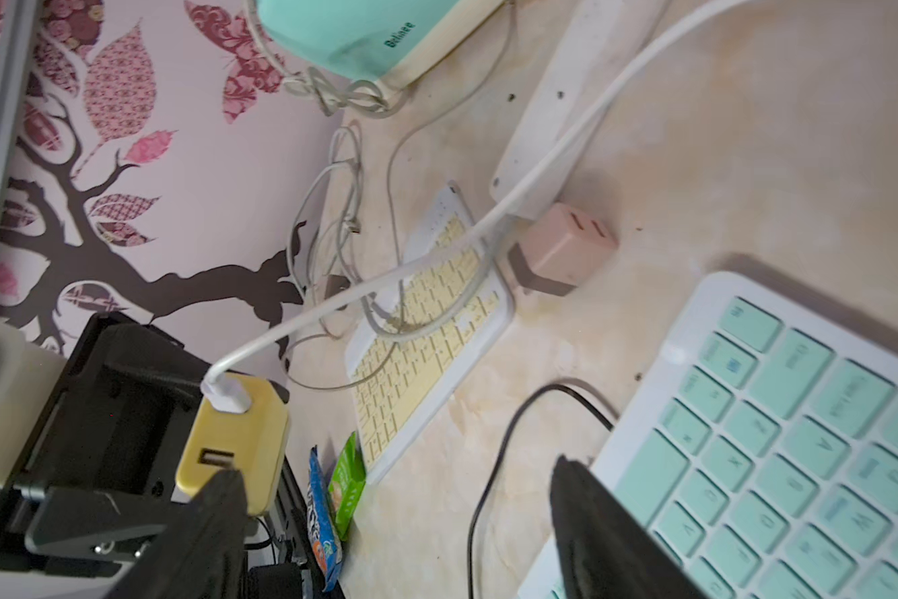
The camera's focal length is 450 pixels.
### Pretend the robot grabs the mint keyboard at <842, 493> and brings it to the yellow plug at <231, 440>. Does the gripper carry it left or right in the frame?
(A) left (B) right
(A) left

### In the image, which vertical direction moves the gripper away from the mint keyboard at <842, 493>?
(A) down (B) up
(B) up

